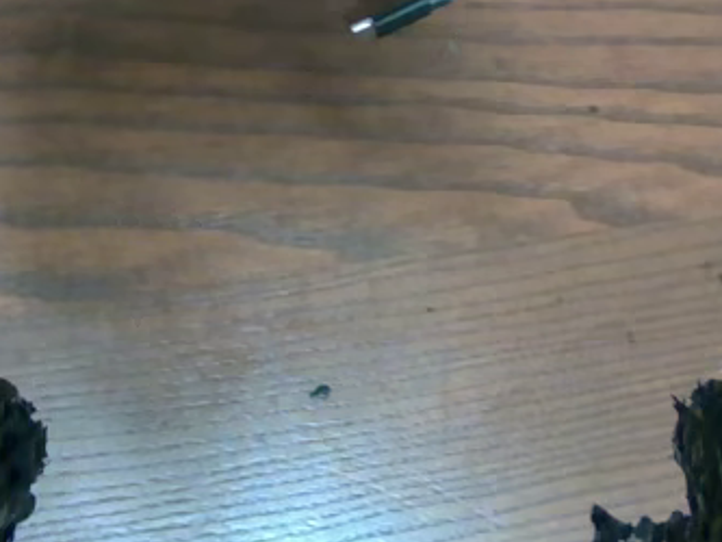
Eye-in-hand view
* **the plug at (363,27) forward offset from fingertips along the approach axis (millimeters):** 144
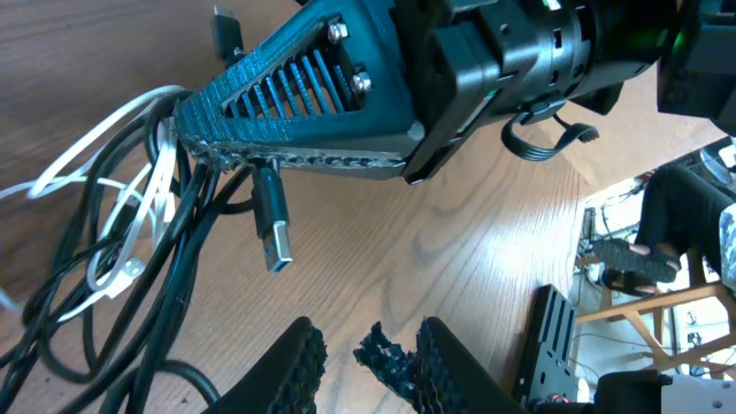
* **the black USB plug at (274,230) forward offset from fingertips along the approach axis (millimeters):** 31
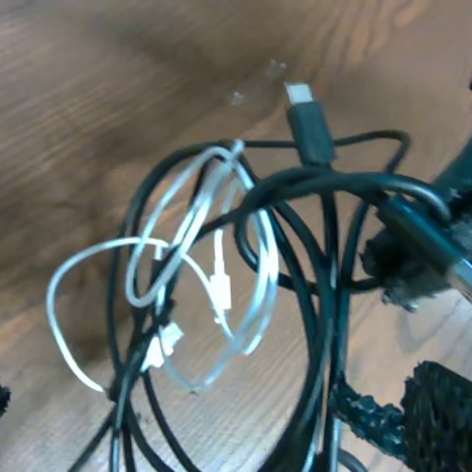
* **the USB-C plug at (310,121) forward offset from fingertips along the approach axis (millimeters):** 66
